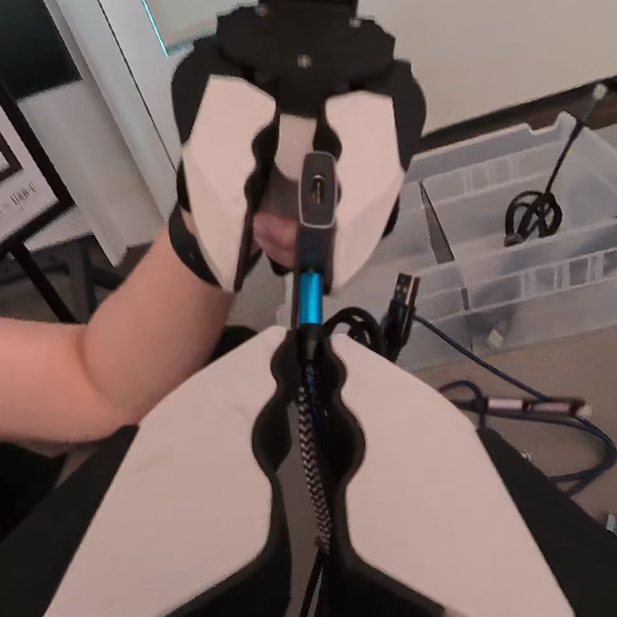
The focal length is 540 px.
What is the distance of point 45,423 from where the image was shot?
44.5 cm

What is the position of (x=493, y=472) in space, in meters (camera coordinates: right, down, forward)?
(0.029, 0.027, 0.083)

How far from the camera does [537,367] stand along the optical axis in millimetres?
413

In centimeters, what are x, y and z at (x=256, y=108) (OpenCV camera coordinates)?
(-1.9, -7.0, 20.3)

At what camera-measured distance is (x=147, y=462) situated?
3.40 inches

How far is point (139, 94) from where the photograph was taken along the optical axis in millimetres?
2764

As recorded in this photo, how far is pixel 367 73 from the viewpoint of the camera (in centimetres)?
22.0

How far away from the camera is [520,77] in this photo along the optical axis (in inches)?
109.75

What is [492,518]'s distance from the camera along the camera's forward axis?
74 mm

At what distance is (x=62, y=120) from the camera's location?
8.465ft

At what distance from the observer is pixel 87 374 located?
451mm

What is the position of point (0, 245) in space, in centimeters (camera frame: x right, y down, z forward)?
(-48.9, -9.4, 87.9)
